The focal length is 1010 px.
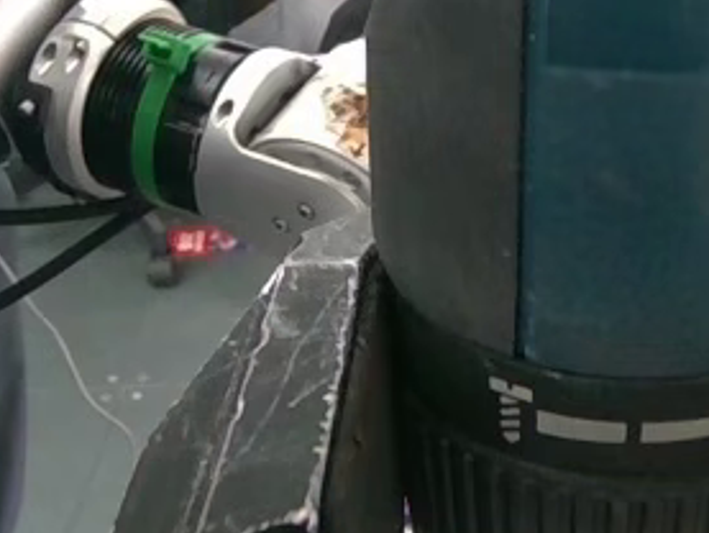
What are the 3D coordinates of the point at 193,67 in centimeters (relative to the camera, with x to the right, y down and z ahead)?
(-4.5, -5.7, 29.3)

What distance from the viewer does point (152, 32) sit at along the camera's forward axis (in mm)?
307

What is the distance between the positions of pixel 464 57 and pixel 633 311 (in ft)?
0.064

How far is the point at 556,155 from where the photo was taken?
60 millimetres

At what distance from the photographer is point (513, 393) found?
0.070 m

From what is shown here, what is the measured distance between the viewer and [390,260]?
7.6 cm

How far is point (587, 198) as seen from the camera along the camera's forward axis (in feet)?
0.198

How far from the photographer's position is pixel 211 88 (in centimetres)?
29.0

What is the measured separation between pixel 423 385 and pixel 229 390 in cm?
1.6

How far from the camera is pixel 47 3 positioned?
0.315 m

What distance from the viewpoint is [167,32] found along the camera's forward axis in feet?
1.007

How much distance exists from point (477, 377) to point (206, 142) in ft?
0.736

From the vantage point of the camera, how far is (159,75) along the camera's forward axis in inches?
11.67

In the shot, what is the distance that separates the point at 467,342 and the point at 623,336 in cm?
1.1

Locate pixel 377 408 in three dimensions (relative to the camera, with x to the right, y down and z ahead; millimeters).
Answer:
(2, 10, 75)

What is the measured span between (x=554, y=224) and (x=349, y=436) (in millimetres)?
19

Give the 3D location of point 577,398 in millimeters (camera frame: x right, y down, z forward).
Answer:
(15, 9, 68)
